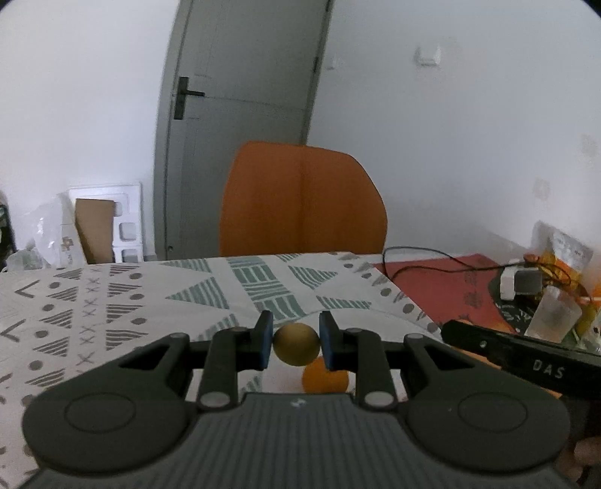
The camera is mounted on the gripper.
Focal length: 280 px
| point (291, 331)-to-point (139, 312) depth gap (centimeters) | 14.7 |
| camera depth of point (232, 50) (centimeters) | 118.2 |
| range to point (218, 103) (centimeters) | 130.2 |
